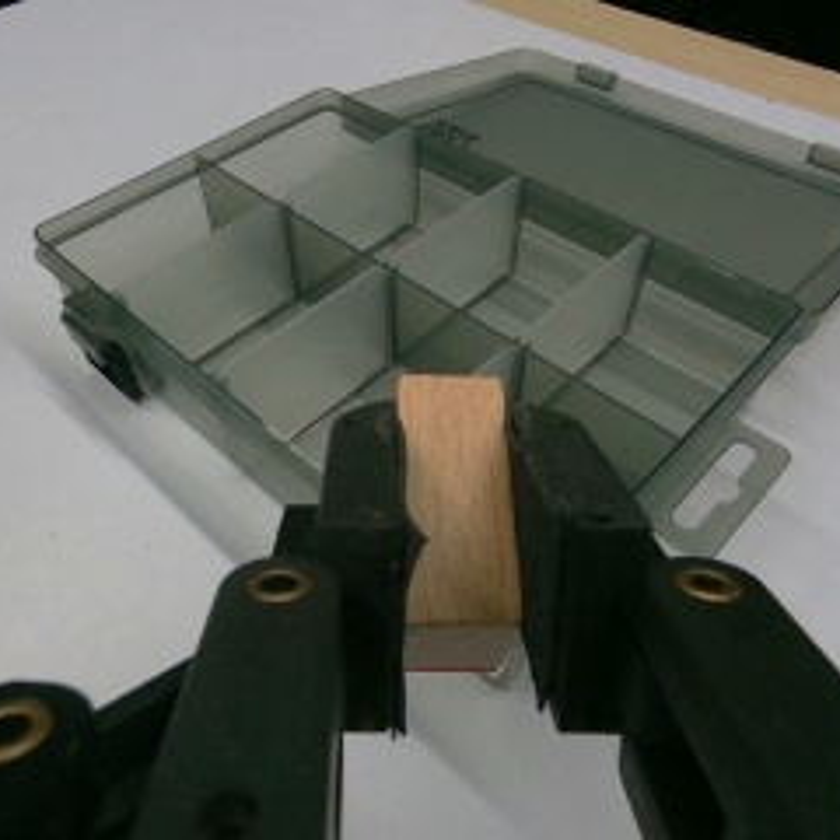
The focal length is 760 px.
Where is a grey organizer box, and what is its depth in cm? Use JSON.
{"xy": [505, 218], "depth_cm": 25.5}
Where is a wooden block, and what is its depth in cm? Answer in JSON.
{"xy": [453, 407], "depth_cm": 9.3}
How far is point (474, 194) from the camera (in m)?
0.272
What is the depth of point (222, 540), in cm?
21.1
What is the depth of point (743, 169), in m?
0.316
